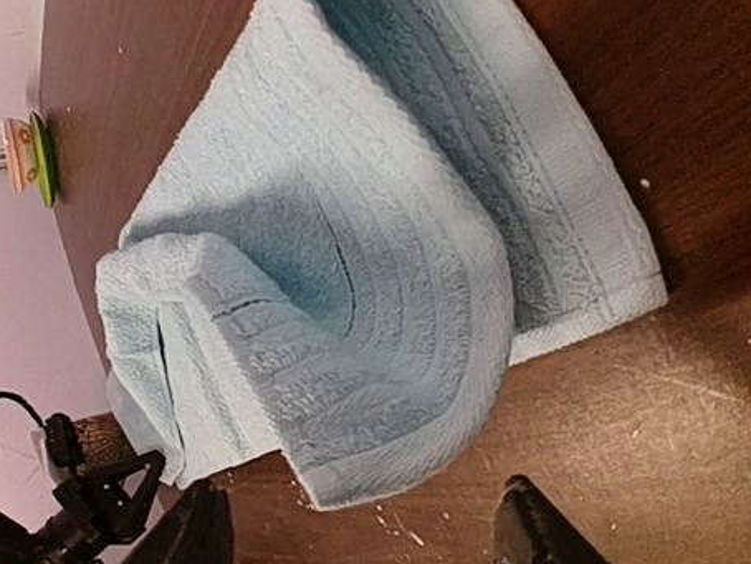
Alignment to the towel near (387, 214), two components please: lateral and vertical. Give it in m. Just the number. Count left and down as positive. (-0.008, -0.024)
How far is the towel beyond where the jaws currently end, along the gripper axis? Give it in m. Just the number. 0.075
